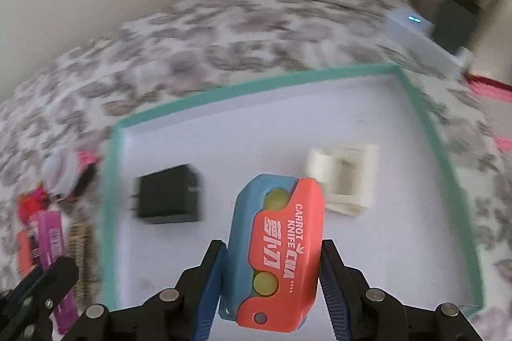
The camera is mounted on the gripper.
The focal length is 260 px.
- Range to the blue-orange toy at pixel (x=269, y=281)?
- 0.100 metres
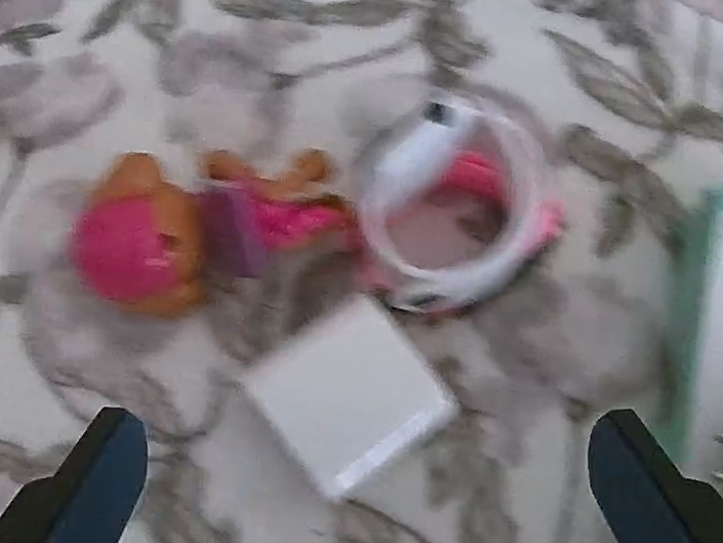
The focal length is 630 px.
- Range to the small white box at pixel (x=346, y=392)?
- 0.157 metres
